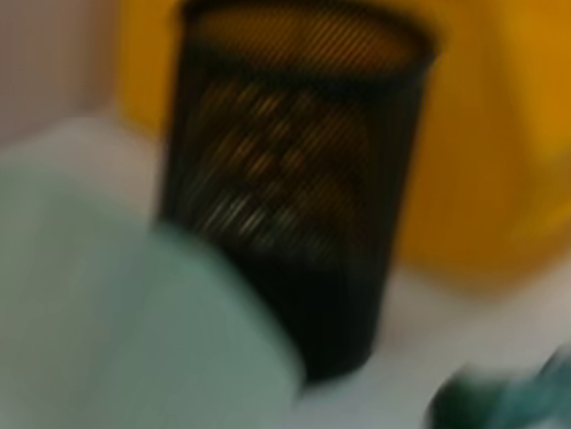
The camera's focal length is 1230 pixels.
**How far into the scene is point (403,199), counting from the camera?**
That's 38.7 cm.

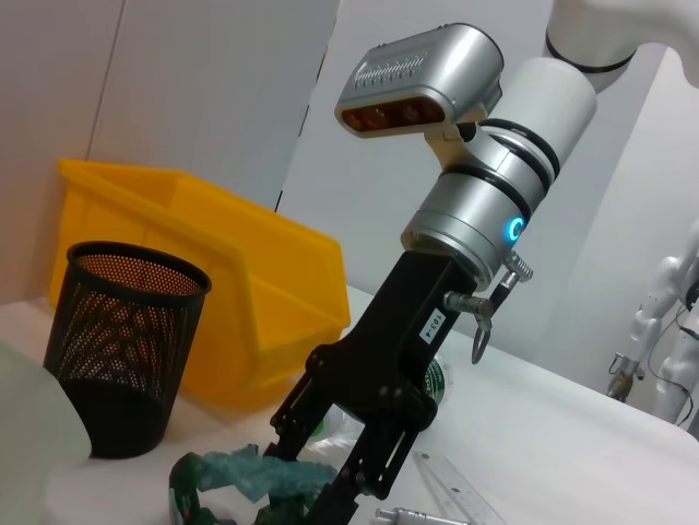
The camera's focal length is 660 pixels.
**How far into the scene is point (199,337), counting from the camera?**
That's 47.1 cm.

